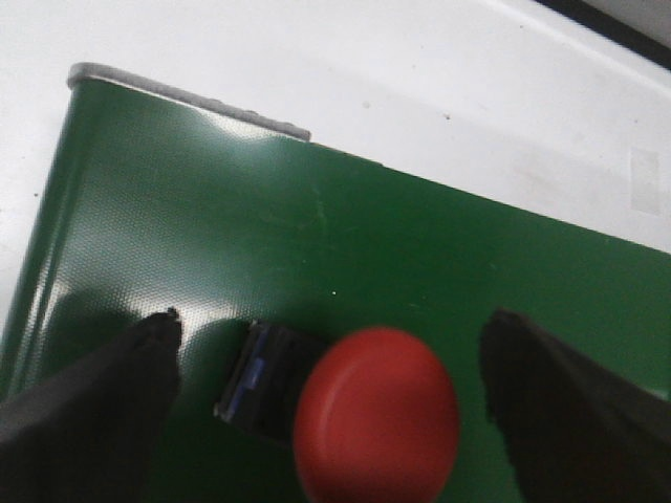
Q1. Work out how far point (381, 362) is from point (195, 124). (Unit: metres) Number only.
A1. 0.104

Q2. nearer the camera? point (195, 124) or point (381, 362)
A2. point (381, 362)

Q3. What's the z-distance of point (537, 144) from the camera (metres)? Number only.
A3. 0.336

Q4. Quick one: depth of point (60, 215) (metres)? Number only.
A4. 0.155

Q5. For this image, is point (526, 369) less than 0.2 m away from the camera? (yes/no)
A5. yes

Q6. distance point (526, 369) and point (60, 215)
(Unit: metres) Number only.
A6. 0.135

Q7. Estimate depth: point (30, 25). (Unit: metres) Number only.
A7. 0.222

